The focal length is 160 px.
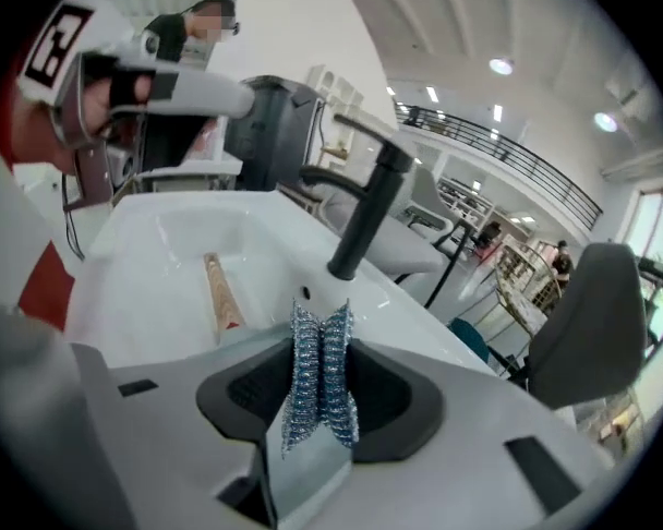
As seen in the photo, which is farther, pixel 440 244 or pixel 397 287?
pixel 440 244

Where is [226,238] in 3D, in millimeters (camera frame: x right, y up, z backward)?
(-222, 56, -309)

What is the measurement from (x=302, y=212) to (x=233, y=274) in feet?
0.663

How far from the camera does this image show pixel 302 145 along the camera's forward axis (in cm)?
97.7

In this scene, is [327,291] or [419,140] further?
[419,140]

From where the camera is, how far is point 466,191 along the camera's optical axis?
365.7 cm

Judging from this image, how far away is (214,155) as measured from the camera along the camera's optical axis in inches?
23.89

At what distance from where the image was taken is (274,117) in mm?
758

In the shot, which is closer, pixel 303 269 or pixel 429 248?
pixel 303 269

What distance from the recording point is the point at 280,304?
0.268m

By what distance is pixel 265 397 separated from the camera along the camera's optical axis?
0.070m

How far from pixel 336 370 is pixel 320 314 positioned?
122 mm

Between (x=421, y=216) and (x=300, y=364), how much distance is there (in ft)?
3.132

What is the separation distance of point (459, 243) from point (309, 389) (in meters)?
1.040

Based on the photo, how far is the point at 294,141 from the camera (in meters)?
0.924

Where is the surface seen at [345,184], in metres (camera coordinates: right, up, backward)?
(0.015, 0.088, -0.169)

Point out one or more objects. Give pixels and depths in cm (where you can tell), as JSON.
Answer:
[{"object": "wooden handle", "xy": [224, 293], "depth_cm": 21.8}, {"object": "silvery-blue steel mesh scrubber", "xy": [321, 371]}]

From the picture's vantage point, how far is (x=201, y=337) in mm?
194
